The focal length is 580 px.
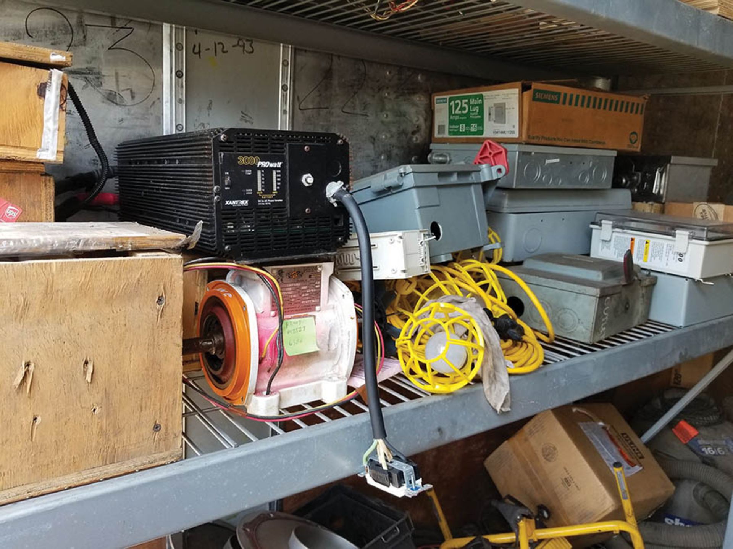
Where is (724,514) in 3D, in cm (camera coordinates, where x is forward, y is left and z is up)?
(152, -94, -63)

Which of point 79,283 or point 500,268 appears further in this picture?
point 500,268

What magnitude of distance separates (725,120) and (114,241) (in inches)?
71.1

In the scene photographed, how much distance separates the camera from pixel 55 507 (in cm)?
47

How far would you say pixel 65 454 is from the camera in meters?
0.51

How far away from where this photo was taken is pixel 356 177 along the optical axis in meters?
1.27

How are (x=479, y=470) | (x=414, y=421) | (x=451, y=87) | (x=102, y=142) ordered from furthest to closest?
(x=479, y=470)
(x=451, y=87)
(x=102, y=142)
(x=414, y=421)

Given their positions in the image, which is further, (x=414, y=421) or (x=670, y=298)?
(x=670, y=298)

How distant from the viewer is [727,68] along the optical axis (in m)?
1.51

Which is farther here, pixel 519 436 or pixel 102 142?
pixel 519 436

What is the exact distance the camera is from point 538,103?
1131 millimetres

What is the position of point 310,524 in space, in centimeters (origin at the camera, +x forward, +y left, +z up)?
(109, 11, -47)

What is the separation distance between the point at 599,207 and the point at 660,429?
0.74 m

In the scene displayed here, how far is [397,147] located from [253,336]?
2.58ft

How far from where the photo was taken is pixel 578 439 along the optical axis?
4.71 ft

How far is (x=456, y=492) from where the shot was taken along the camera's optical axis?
165 cm

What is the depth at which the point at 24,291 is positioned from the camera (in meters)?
0.47

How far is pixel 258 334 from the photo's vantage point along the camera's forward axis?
678 millimetres

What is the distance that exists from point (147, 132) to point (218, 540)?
84 cm

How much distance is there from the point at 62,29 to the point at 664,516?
181cm

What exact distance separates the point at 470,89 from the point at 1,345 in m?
1.03

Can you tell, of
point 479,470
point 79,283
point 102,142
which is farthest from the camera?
point 479,470

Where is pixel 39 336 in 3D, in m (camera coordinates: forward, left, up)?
(0.49, 0.27, -0.05)
